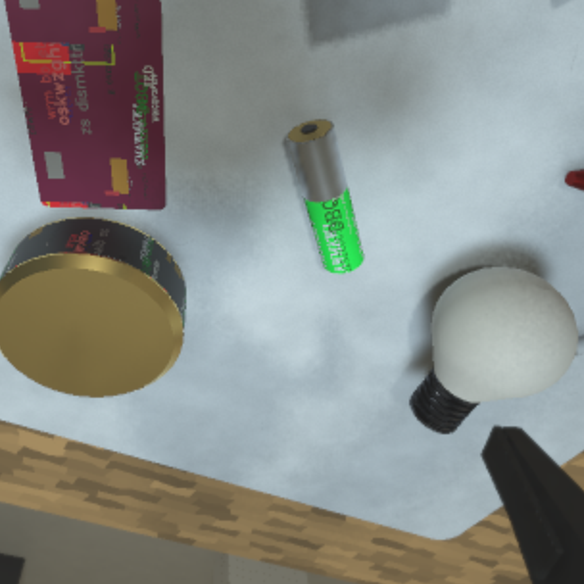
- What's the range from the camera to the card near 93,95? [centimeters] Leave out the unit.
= 19.2
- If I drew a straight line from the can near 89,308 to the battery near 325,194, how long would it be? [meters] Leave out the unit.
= 0.106
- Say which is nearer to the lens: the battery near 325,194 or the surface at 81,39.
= surface at 81,39
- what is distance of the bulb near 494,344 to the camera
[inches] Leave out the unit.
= 9.1
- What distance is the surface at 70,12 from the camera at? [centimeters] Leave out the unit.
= 17.3
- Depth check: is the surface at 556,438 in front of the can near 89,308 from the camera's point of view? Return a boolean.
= False
